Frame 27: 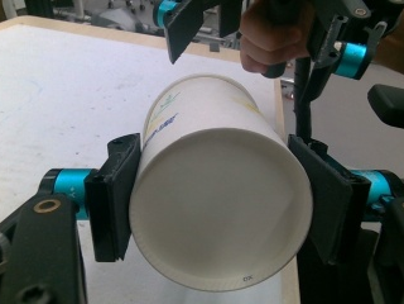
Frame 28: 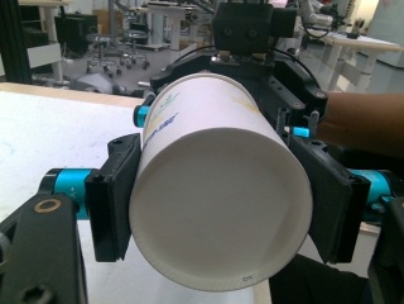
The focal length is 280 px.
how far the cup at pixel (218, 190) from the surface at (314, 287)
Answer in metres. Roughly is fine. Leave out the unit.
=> 0.33
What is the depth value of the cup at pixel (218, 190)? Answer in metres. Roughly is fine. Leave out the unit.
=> 0.08
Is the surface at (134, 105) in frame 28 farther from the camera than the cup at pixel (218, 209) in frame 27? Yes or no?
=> yes
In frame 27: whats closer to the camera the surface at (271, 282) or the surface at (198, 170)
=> surface at (198, 170)
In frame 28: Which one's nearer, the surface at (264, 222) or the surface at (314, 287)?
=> surface at (264, 222)
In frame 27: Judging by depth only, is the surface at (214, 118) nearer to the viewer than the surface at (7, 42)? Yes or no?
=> yes
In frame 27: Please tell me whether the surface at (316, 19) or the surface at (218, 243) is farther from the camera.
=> surface at (316, 19)
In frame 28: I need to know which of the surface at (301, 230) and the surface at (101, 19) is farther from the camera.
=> surface at (101, 19)
